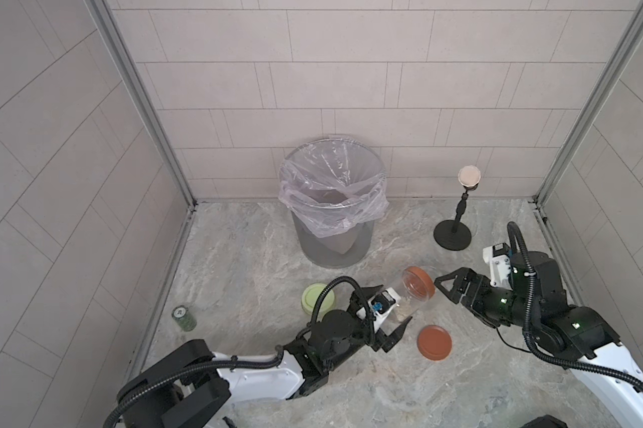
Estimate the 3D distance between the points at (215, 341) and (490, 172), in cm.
94.7
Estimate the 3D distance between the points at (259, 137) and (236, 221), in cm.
27.5
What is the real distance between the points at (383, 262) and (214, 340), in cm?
49.3
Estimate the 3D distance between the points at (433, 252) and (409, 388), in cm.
40.5
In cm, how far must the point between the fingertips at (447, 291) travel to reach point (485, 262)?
9.8
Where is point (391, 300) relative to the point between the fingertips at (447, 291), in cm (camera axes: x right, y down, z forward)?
-12.1, 0.3, -7.6
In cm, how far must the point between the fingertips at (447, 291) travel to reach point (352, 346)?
22.2
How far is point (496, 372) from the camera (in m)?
0.867
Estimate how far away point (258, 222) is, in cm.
116.7
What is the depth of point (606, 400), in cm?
47.9
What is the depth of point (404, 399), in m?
0.829
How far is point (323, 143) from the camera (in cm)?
98.7
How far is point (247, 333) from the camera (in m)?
0.922
